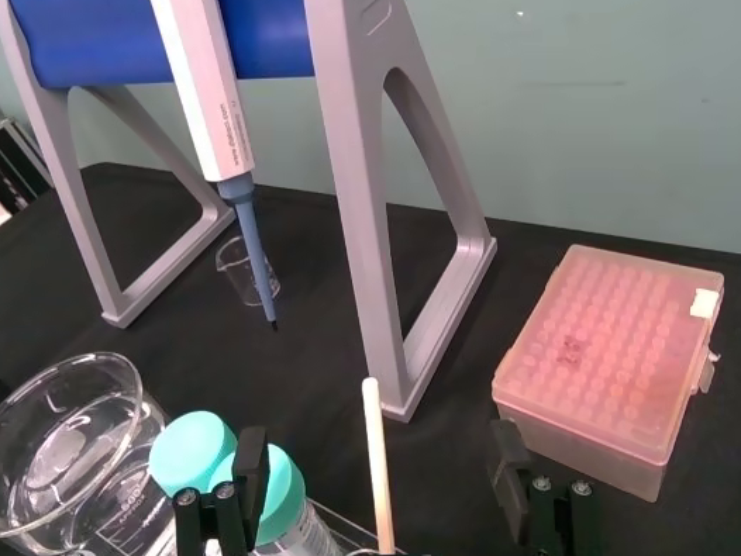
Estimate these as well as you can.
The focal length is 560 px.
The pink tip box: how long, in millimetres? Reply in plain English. Roughly 123 millimetres at its longest.
